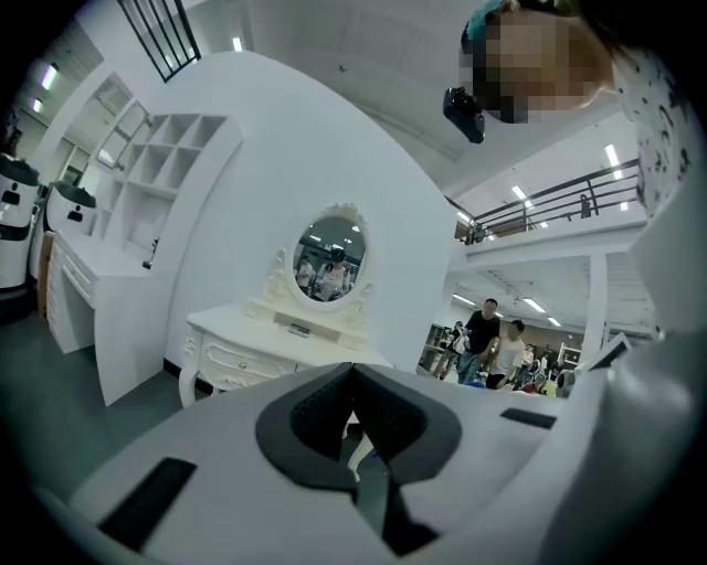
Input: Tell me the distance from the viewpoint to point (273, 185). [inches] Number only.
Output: 36.8
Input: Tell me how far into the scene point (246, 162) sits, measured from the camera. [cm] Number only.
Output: 89.3
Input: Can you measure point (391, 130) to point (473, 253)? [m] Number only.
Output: 3.832
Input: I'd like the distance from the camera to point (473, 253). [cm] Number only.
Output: 294.3
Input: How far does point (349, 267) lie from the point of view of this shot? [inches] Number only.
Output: 41.5
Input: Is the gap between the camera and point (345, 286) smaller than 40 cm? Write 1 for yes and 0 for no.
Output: 0
